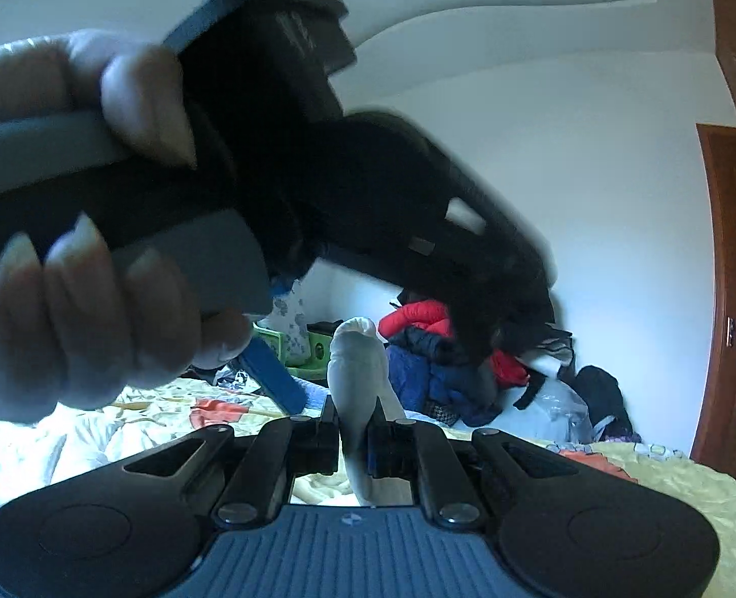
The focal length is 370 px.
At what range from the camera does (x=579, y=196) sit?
5.910 ft

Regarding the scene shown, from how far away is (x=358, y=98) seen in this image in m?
2.99

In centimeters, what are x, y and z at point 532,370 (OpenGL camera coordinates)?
(71.5, -30.0, -150.4)

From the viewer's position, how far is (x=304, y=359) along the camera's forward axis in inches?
86.10

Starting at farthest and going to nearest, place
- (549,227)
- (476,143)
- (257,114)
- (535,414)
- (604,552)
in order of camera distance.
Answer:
(476,143), (549,227), (535,414), (257,114), (604,552)

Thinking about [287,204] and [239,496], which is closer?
[239,496]

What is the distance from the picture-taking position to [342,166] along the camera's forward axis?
0.10 metres

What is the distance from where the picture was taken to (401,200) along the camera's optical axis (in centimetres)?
9.8

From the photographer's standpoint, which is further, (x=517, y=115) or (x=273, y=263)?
(x=517, y=115)

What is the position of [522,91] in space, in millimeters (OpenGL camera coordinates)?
(1048, 1400, -2101)

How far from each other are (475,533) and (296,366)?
215.1 centimetres

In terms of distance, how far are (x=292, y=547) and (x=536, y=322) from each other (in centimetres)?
171.7

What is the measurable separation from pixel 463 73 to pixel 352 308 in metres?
2.02

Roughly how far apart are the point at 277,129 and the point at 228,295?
0.05m

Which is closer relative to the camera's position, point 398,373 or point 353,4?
point 398,373

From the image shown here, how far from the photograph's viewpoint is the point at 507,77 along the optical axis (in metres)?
2.18

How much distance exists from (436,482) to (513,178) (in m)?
2.33

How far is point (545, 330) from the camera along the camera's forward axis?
61.77 inches

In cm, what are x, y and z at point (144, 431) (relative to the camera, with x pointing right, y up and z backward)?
(-26.7, -15.9, -37.5)

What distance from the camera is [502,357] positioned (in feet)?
4.77

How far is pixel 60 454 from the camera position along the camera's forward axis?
240 millimetres

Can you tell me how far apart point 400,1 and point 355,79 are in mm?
907

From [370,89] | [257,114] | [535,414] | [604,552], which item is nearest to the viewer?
[604,552]
